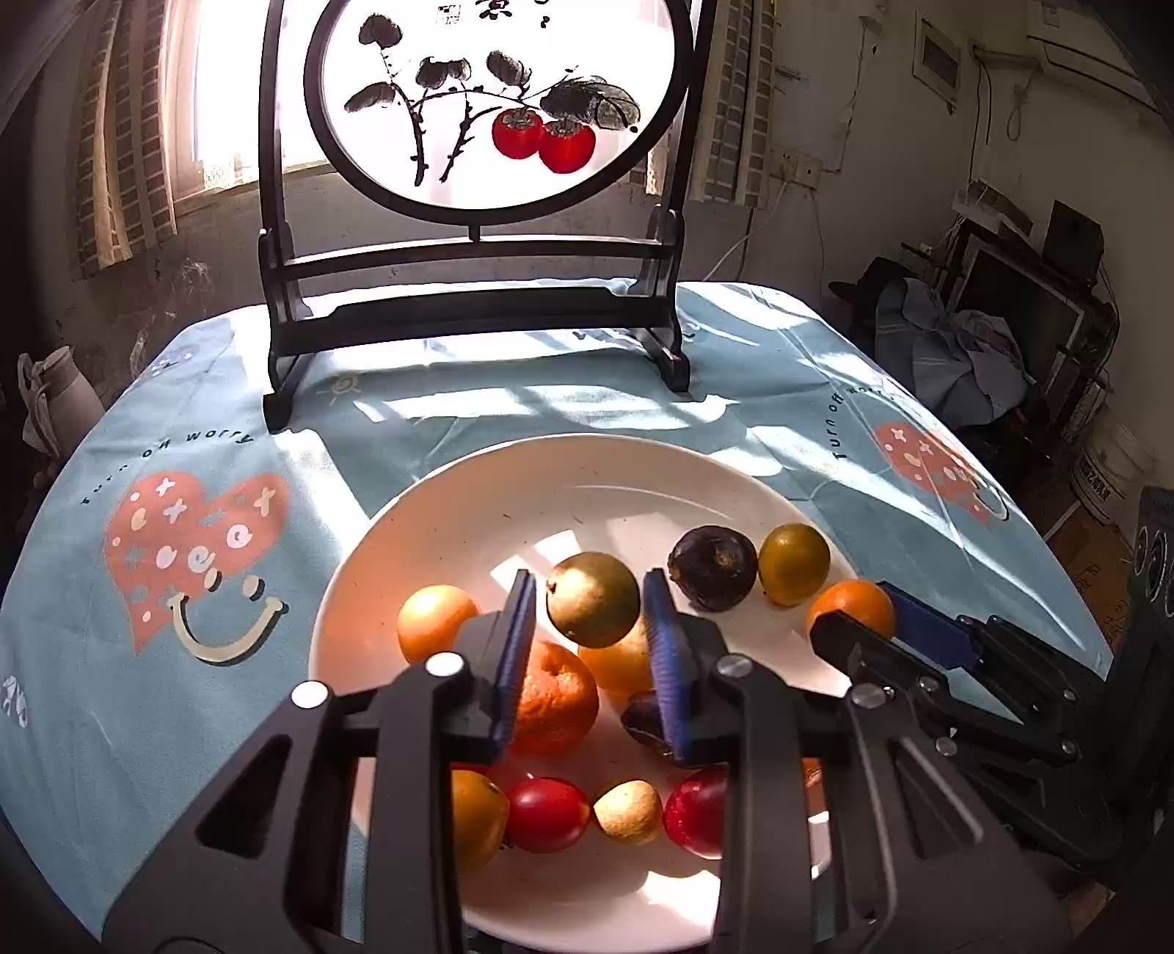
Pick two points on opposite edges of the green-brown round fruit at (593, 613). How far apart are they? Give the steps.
True span ≈ 2.9 cm
Endpoints: (593, 551), (593, 649)
Span in the image = 649 - 551 = 98 px
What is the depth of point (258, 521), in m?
0.22
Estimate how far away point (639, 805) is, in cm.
12.3
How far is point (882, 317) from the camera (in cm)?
88.5
